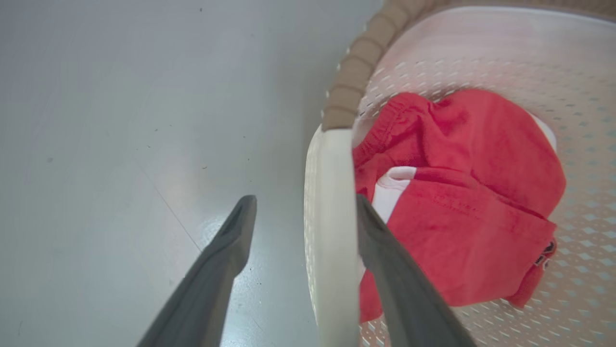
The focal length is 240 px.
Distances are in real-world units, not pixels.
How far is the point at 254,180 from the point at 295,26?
14.8 cm

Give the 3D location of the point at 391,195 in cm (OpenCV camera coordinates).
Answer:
(5.8, 1.9, 15.9)

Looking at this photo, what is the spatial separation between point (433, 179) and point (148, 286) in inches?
10.14

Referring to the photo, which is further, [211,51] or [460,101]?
[211,51]

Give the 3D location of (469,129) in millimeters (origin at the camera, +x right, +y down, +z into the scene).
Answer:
(109, -26, 155)

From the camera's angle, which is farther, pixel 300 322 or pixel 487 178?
pixel 300 322

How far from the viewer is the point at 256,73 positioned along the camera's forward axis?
213mm

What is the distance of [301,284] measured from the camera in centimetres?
23.0

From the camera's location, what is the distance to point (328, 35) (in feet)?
0.718

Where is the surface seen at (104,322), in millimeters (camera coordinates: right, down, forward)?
(-188, 144, 208)

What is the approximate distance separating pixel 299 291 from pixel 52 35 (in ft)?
1.056

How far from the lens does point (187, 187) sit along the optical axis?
211 millimetres

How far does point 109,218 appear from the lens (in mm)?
204

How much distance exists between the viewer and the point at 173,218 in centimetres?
21.1

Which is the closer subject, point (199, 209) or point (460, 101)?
point (460, 101)

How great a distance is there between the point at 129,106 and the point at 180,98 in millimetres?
44

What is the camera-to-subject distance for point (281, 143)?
219mm

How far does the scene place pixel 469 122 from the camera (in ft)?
0.510

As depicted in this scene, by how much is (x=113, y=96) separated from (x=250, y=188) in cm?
14.3

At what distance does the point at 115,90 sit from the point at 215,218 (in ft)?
0.464

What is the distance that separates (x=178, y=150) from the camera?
0.683ft
